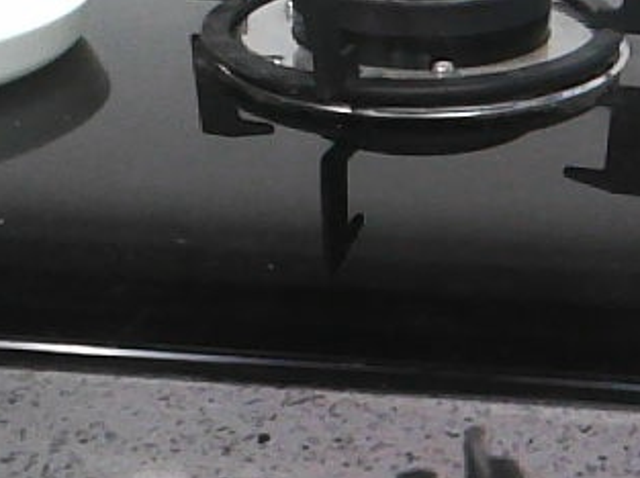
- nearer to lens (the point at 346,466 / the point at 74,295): point at 346,466
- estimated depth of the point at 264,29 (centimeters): 43.4
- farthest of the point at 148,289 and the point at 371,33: point at 371,33
